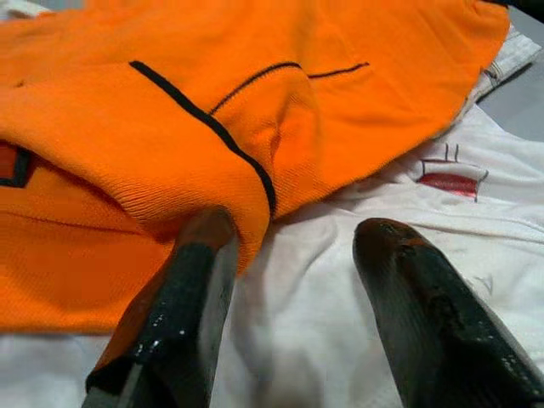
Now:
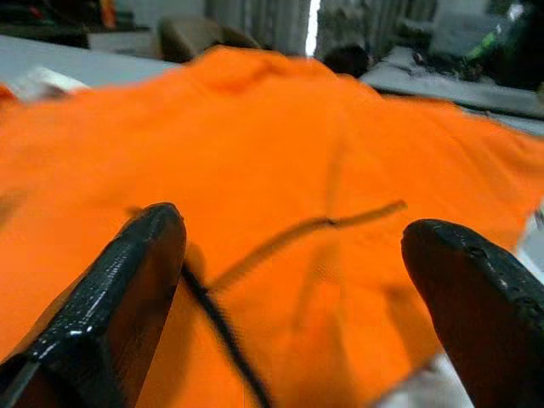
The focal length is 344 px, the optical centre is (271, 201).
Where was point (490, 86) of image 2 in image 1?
out of view
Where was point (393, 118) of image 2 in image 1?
out of view
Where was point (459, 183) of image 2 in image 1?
[418, 48]
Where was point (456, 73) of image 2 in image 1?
out of view
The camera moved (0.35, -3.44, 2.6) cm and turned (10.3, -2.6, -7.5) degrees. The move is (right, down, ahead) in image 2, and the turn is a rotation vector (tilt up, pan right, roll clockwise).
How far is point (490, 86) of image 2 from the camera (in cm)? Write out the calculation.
In image 1: out of view, so can't triangulate
Depth ≈ 88.2 cm
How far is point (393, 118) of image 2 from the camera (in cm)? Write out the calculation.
In image 1: out of view, so can't triangulate
Depth ≈ 23.6 cm
